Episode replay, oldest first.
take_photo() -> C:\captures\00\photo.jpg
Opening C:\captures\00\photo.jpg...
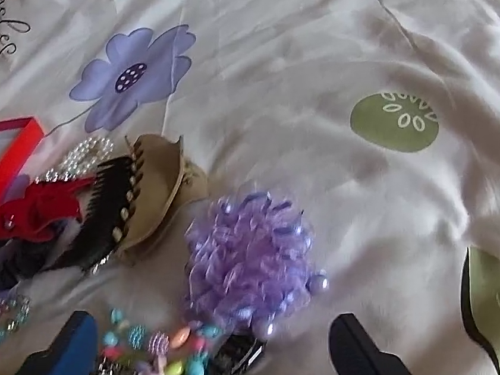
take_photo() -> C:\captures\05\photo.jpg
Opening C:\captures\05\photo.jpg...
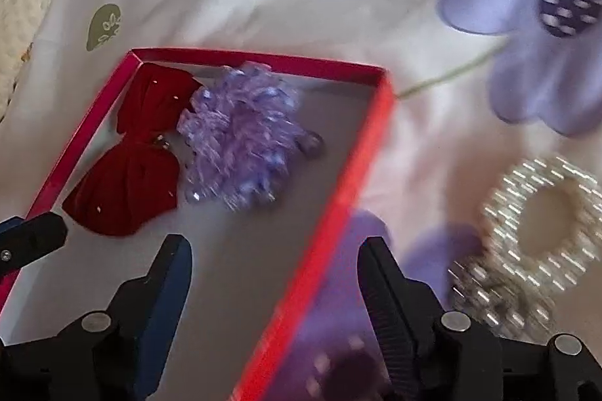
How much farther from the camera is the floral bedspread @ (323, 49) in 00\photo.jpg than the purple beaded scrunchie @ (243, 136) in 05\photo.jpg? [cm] 11.2 cm
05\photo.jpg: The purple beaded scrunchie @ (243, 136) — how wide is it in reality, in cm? 6.7 cm
